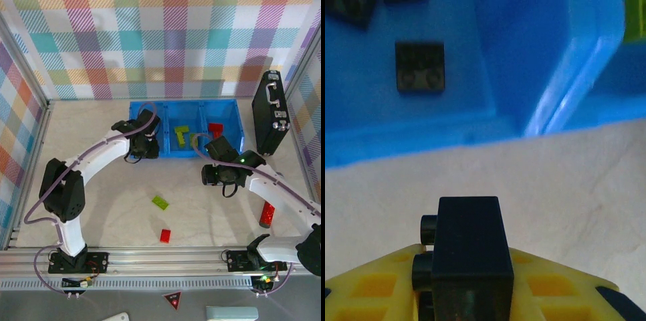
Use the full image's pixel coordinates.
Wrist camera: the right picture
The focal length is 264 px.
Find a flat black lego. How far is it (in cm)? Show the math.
Location: (420, 65)
Edges: (419, 42), (420, 93)
Span in the image = sqrt((420 - 419)**2 + (93 - 42)**2) = 51 px
Physical span ~ 3.2 cm
Distance from the camera = focal length * physical span / span in the image = 264 * 3.2 / 51 = 16.6 cm
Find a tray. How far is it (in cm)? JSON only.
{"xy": [517, 60], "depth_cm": 13.6}
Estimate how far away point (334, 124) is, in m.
0.18
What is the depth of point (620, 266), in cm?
23.5
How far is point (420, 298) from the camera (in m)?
0.07
